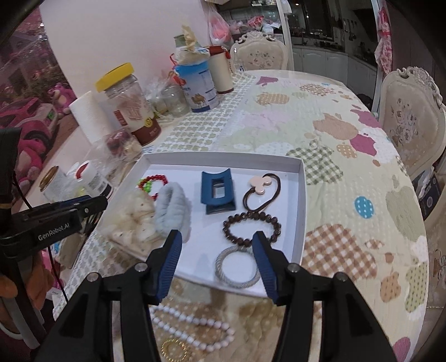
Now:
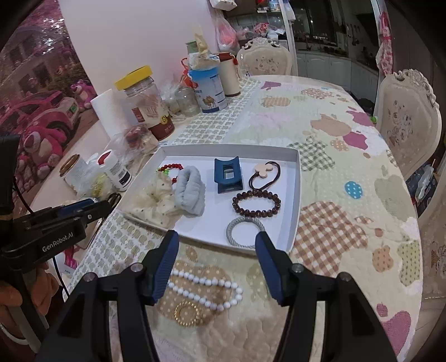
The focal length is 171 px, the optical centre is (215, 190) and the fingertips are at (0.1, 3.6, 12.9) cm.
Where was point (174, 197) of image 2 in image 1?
[155, 221]
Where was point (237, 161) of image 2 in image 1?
[228, 174]
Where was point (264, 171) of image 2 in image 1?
[261, 185]
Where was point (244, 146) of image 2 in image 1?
[237, 155]
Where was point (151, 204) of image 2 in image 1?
[131, 227]
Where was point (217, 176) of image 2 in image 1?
[205, 195]
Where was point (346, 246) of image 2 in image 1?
[353, 277]
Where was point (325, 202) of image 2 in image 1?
[332, 225]
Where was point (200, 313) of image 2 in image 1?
[188, 351]
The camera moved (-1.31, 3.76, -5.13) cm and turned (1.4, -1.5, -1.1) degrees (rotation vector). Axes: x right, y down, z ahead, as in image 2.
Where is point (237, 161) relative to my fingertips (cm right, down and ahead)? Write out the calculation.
In image 1: (228, 174)
Lens distortion: too large to triangulate
Depth by eye ≈ 31.7 cm
Right of the camera ≈ 4.2 cm
Down from the camera ≈ -5.6 cm
From the fingertips = (right, down, depth) - fingertips = (4.2, -5.6, 31.7) - (0.1, 3.6, 12.9) = (4.1, -9.2, 18.8) cm
Between the fingers? no
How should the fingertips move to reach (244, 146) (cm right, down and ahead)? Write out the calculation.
In image 1: (237, 155)
Lens distortion: small
Without the rotation = (237, 155) rotated by (-1.4, 1.5, 1.1) degrees = (242, 160)
Shift in y = 160 - 146 = 14 px
Pixels from centre = 160 - 190 = -30 px
Depth = (focal length × move down - pixels from centre × move ahead) / shift = (171 × 3.76 - (-30) × (-5.13)) / 14 = (642.96 - 153.9) / 14 = 489.06 / 14 = 34.9 cm
Right of the camera ≈ 6.1 cm
Down from the camera ≈ -9.3 cm
From the fingertips = (right, down, depth) - fingertips = (6.1, -9.3, 34.9) - (0.1, 3.6, 12.9) = (6.0, -12.9, 22.0) cm
Between the fingers? no
